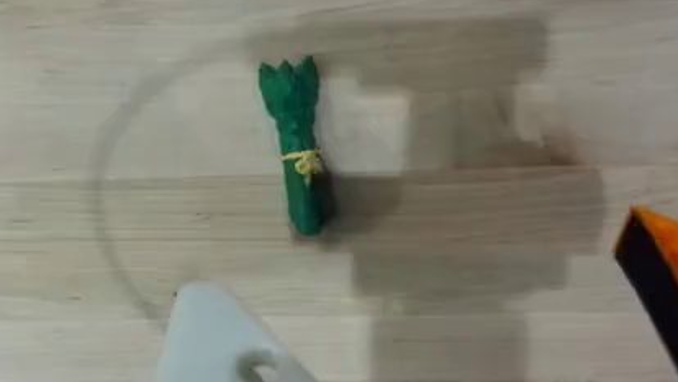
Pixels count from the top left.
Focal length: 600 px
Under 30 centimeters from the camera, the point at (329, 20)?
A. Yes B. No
B
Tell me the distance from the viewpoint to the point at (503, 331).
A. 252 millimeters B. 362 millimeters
B
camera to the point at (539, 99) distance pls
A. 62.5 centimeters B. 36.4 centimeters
B
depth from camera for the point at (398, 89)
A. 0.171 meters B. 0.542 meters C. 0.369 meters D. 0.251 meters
C
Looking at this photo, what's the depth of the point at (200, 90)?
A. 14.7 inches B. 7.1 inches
A
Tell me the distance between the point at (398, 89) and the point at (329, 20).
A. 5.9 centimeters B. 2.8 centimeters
A
